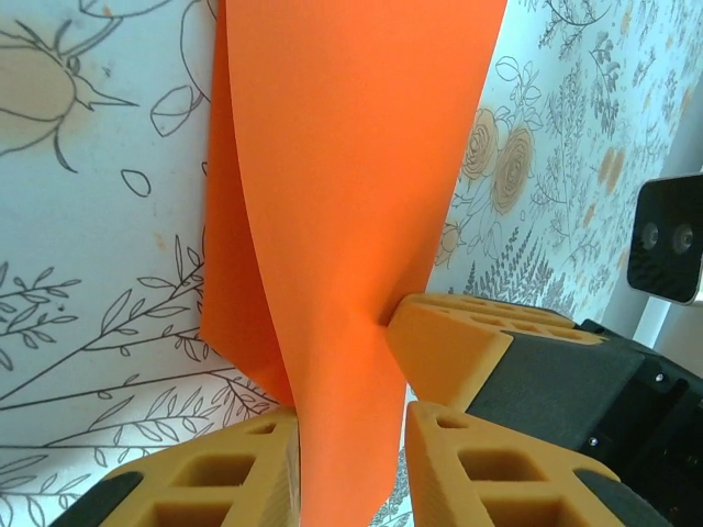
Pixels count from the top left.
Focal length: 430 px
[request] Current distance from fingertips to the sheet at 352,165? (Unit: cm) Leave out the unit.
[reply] 6.4
